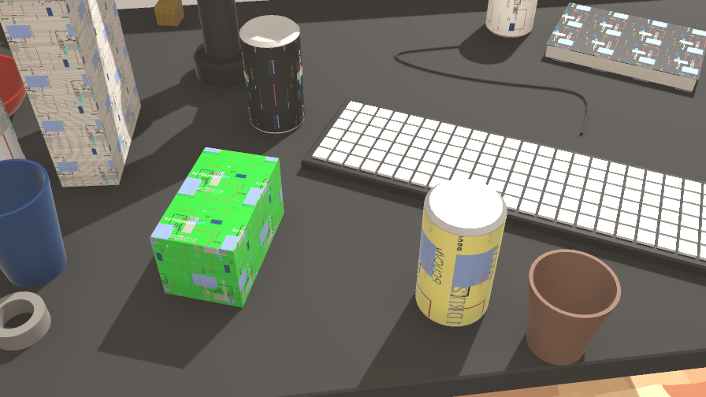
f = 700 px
How far into the scene is the cup @ (28, 225), counting from the camera? (Unit: inches)
Answer:
23.6 inches
Find the depth of the box @ (219, 227). (Unit: inches)
Answer:
23.8 inches
How much farther from the camera is point (60, 169) than point (473, 315)? (Unit: inches)
Answer:
5.1 inches
